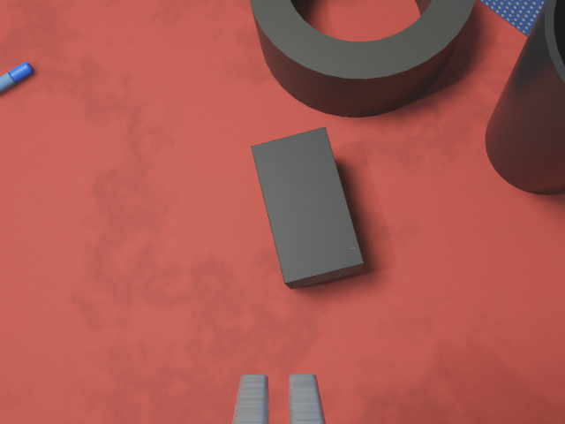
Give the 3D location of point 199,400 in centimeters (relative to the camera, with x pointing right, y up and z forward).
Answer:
(-4.3, -9.8, 26.7)

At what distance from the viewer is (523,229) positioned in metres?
0.271

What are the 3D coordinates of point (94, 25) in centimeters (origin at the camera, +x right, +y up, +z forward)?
(-11.7, 11.6, 31.9)

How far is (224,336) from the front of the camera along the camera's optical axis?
273 millimetres

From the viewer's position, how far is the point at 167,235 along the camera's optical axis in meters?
0.287

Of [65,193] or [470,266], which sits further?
[65,193]

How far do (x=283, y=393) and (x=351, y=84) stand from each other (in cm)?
16.0

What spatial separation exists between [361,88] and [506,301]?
13.2 cm

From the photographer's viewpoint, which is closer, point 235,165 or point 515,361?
point 515,361

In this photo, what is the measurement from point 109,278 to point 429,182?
184 millimetres

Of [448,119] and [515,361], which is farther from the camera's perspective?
[448,119]

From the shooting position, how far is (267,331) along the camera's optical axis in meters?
0.272

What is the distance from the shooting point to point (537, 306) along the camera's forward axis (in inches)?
10.34

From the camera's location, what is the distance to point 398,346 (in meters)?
0.264

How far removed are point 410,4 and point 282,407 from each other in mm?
239

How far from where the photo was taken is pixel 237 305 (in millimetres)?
276

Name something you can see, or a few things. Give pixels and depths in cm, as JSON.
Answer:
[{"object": "block", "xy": [307, 208], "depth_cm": 23.9}]

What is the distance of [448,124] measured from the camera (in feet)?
0.940
